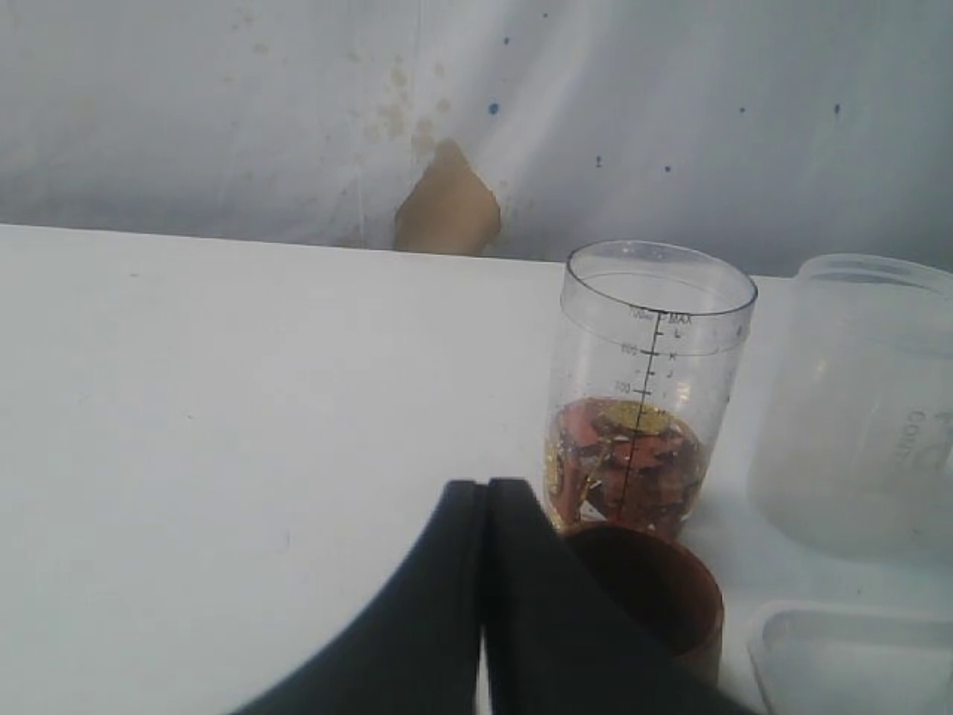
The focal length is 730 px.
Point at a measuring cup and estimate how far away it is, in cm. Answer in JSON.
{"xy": [657, 313], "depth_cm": 30.0}
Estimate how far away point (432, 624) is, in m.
0.074
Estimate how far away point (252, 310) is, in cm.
59.3
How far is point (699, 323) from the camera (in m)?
0.302
